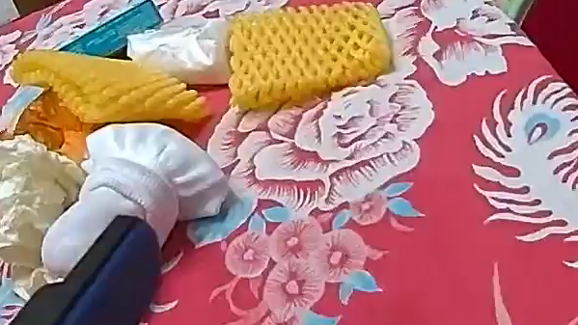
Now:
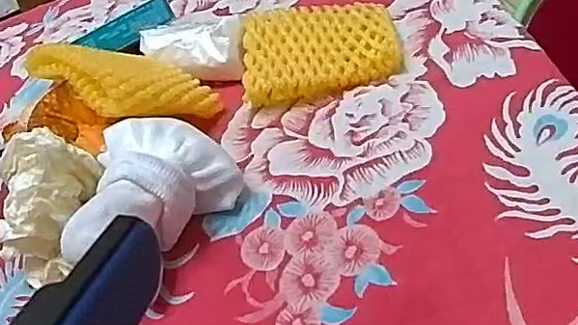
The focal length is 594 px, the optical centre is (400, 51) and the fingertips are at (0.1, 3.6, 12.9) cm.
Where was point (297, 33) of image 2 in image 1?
[284, 34]
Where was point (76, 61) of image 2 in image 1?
[60, 67]
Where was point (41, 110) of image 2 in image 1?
[27, 117]
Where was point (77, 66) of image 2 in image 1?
[61, 72]
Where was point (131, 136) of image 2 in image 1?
[113, 142]
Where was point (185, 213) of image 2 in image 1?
[168, 219]
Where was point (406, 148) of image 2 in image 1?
[394, 149]
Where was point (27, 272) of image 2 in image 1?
[14, 281]
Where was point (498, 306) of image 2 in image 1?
[486, 313]
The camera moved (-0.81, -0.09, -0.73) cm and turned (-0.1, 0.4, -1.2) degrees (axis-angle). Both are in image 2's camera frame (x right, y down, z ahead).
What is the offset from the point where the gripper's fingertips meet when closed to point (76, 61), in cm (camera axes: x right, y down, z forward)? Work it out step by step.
In image 1: (60, 67)
Lens distortion: too large to triangulate
Depth ≈ 25.0 cm
Right of the camera ≈ -15.2 cm
Down from the camera ≈ 0.5 cm
Offset = (right, down, depth) - fingertips = (-15.2, 0.5, 25.0) - (0.1, 3.6, 12.9) = (-15.3, -3.1, 12.1) cm
Would the fingertips close on that exact spot? no
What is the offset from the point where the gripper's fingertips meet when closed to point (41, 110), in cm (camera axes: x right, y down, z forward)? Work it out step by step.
In image 1: (27, 117)
Lens distortion: too large to triangulate
Depth ≈ 26.2 cm
Right of the camera ≈ -18.3 cm
Down from the camera ≈ 3.0 cm
Offset = (right, down, depth) - fingertips = (-18.3, 3.0, 26.2) - (0.1, 3.6, 12.9) = (-18.4, -0.6, 13.3) cm
Would the fingertips close on that exact spot? no
